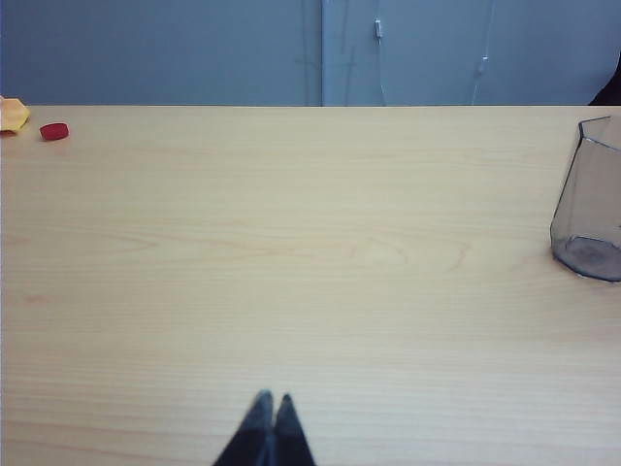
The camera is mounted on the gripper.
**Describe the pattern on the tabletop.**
Light wood grain

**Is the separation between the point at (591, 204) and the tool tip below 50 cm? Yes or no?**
Yes.

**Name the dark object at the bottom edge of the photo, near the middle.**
The gripper's fingertips

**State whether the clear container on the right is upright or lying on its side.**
The clear container is standing upright.

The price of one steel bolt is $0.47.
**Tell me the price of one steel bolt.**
One steel bolt costs $0.47.

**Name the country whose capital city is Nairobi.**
Kenya

